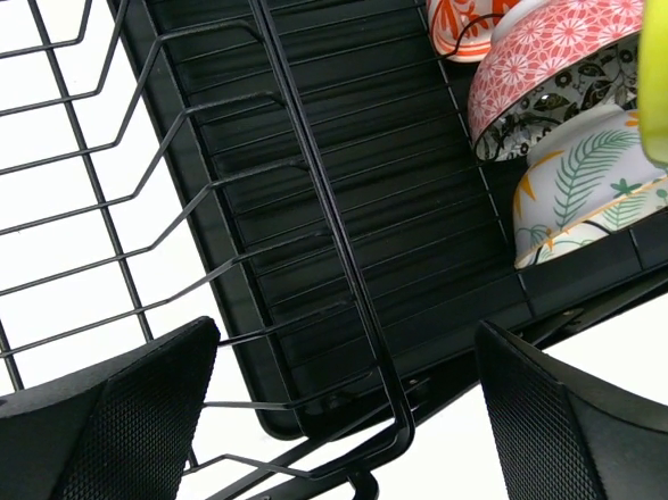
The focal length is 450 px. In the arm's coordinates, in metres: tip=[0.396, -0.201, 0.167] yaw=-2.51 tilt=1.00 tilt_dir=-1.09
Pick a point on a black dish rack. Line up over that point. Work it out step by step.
Black dish rack: at (322, 127)
Where the gripper would land: (303, 325)
Error right in the picture ≈ 0.008 m
Error up in the picture ≈ 0.126 m
Picture right, in the arm's axes = (cos(yaw), sin(yaw)) = (cos(-2.51), sin(-2.51)) = (-0.807, -0.590)
Picture up, in the arm's axes = (-sin(yaw), cos(yaw)) = (0.590, -0.807)
Move = error right × picture right + error up × picture up = 0.008 × (-0.807, -0.590) + 0.126 × (0.590, -0.807) = (0.068, -0.106) m
Goal = tip + move = (0.396, -0.201) + (0.068, -0.106) = (0.464, -0.307) m
Length of the move = √(0.068² + (-0.106)²) = 0.126 m
Already lined up (within 0.02 m)? 0.126 ≥ 0.02, so no
